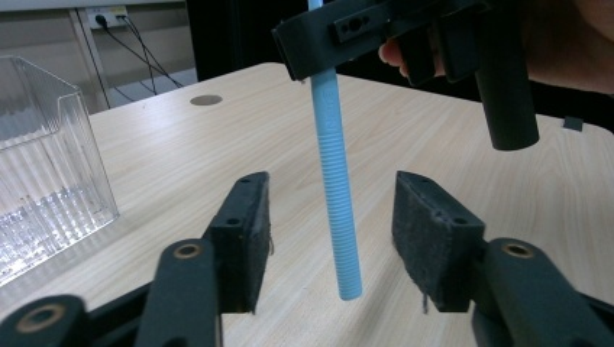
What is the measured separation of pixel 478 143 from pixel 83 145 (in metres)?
0.395

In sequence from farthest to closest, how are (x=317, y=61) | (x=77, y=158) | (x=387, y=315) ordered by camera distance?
(x=77, y=158)
(x=387, y=315)
(x=317, y=61)

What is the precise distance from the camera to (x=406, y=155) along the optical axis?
1.150 ft

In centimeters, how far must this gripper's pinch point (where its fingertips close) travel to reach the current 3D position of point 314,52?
5.7

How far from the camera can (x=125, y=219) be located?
0.838ft

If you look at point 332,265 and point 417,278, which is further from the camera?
point 332,265

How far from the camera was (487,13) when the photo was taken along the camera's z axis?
0.514 ft

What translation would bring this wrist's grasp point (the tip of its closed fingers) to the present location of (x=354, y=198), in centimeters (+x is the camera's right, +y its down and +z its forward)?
(3.3, 1.5, 17.0)

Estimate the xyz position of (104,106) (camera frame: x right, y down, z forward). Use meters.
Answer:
(-0.991, -0.332, 1.529)

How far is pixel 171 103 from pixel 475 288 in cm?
49.2

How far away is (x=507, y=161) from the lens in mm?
343

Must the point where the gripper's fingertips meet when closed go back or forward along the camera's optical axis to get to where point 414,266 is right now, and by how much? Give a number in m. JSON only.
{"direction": "back", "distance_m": 0.024}

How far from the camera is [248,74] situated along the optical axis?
611 mm

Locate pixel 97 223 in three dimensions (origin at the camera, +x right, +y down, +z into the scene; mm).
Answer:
(-162, 38, 242)

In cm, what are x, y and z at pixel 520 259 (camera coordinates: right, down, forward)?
(4.4, 1.8, 6.4)

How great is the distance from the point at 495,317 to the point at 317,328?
134 millimetres

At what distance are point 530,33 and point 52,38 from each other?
168.3 cm

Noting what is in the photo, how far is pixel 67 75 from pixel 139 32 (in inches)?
15.06

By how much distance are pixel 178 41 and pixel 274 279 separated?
71.33 inches

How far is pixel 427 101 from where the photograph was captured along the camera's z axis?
0.493 metres

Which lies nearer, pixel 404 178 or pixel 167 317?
pixel 167 317

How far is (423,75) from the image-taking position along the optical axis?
178 millimetres

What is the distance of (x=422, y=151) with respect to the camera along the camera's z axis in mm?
359

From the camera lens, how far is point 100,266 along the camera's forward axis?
214mm

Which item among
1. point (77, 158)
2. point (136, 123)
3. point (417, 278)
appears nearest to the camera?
point (417, 278)

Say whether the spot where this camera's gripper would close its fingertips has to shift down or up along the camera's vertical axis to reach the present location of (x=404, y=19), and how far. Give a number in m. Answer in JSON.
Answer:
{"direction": "up", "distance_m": 0.071}

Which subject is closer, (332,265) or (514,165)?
(332,265)
